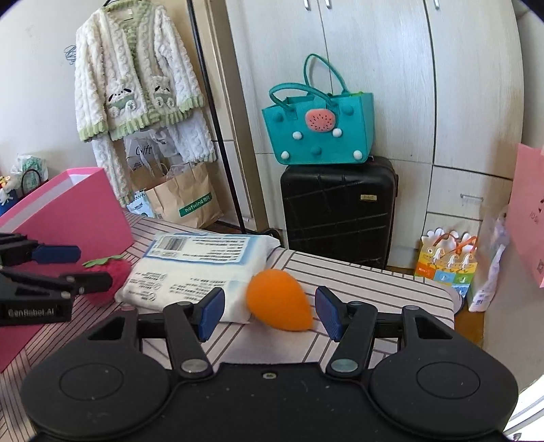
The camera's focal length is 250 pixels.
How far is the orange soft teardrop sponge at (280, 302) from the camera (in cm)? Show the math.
Real size ≈ 4.0 cm
Edge pixels: (275, 329), (286, 272)
Size in pixels = √((286 - 275)² + (329 - 272)²) = 58 px
Distance = focal length · real size / size in pixels = 250 · 4.0 / 58 = 17.2 cm
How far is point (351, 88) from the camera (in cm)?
67.4
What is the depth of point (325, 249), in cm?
80.2
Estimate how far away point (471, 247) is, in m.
0.678
